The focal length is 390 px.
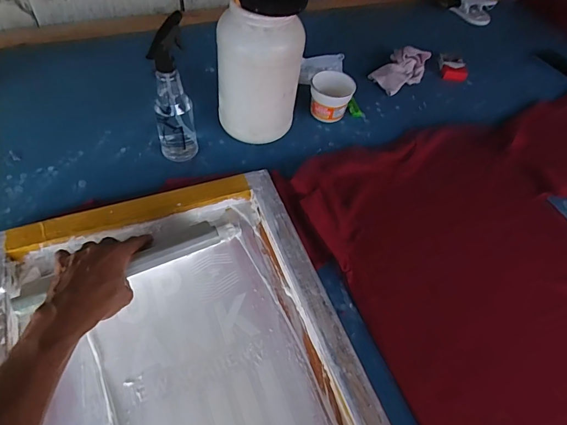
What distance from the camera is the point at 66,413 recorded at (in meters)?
0.480

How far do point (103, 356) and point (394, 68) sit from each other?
0.871 meters

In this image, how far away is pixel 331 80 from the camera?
2.549 ft

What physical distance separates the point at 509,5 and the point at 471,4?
0.408 ft

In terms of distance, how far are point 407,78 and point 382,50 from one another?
0.121 m

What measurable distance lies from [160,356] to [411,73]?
856 millimetres

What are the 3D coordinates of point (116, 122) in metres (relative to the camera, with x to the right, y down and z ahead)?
(-0.337, -0.181, 0.779)

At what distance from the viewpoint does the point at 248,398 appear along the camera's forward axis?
507 mm

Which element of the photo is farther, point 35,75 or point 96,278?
point 35,75

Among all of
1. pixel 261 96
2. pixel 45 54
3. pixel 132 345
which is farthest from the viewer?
pixel 45 54

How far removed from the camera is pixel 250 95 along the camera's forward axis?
69.1 centimetres

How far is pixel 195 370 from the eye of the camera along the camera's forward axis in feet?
1.716

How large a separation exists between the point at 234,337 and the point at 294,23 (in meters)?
0.504

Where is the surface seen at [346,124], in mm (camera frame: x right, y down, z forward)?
(141, -196, 859)

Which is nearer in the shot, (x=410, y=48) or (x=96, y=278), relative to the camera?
(x=96, y=278)

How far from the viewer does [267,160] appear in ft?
2.464

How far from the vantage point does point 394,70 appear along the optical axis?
94.8 cm

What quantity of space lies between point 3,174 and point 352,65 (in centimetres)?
77.2

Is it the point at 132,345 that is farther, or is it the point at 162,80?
the point at 162,80

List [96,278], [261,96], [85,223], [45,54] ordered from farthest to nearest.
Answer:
[45,54]
[261,96]
[85,223]
[96,278]

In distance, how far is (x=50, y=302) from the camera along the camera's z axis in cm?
40.2

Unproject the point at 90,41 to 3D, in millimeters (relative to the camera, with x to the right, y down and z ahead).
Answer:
(-478, -425, 959)

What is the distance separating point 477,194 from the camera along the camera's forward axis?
88.5 cm
